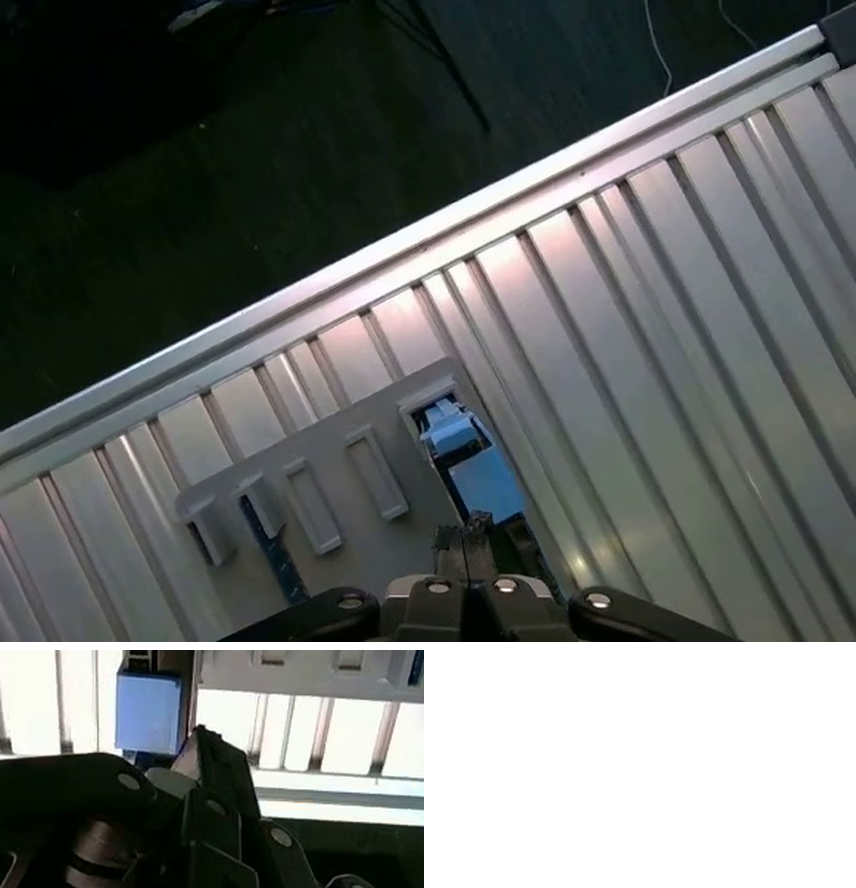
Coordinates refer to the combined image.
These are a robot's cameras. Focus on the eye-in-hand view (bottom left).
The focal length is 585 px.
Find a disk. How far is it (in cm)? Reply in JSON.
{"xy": [149, 712], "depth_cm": 18.8}
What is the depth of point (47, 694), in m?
0.354
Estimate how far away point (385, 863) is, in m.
1.400
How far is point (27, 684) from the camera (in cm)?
35.1
